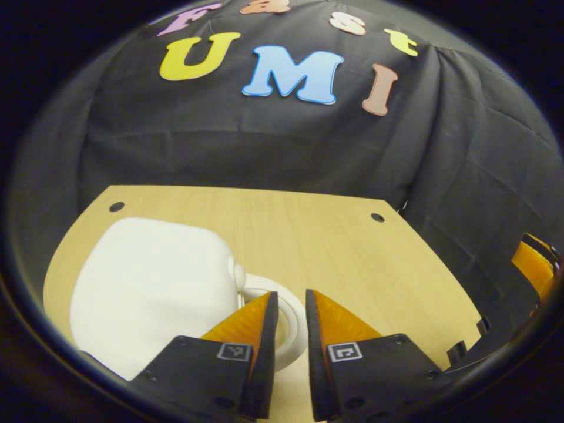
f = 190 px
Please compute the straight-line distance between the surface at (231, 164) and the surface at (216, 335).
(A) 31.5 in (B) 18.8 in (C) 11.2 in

A

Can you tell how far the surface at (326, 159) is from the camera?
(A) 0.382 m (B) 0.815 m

B

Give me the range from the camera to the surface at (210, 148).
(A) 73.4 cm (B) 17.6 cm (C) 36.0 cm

A

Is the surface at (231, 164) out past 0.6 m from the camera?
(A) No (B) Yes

B

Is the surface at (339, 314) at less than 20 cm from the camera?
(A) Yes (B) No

A

